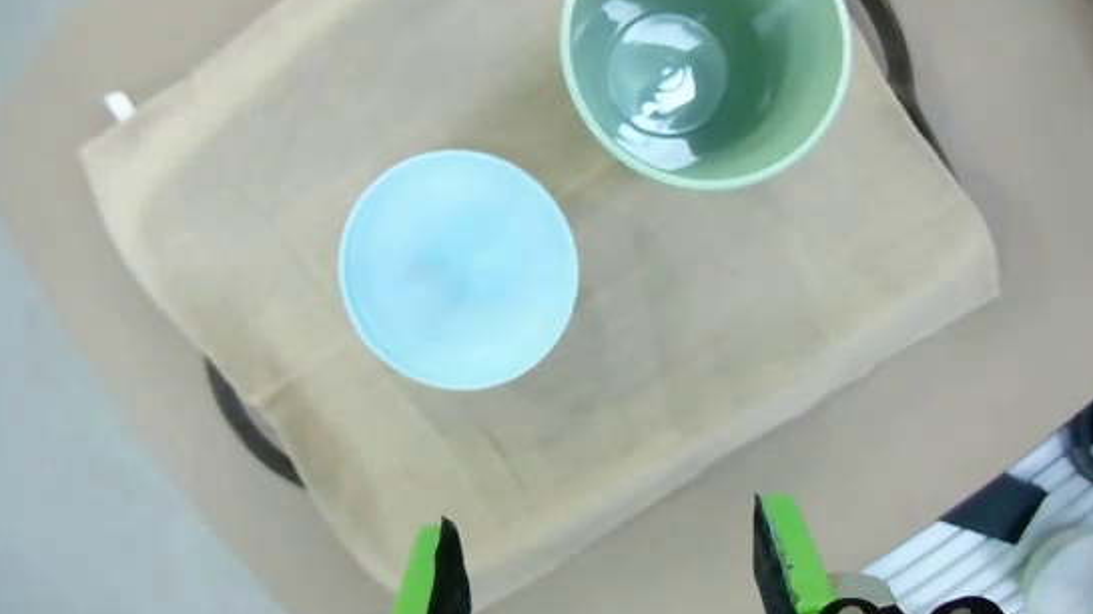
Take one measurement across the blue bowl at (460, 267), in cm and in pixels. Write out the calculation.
True size ≈ 11.2 cm
Opposite edges: (459, 151), (459, 390)
Size in the image = 390 - 151 = 239 px
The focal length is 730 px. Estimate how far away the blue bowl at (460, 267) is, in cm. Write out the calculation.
Distance = focal length * true size / size in the image = 730 * 11.2 / 239 = 34.2 cm
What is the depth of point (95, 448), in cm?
39.5
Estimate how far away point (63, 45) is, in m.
0.338
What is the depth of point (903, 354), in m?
0.404
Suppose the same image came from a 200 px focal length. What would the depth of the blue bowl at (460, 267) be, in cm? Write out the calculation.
Distance = focal length * true size / size in the image = 200 * 11.2 / 239 = 9.4 cm
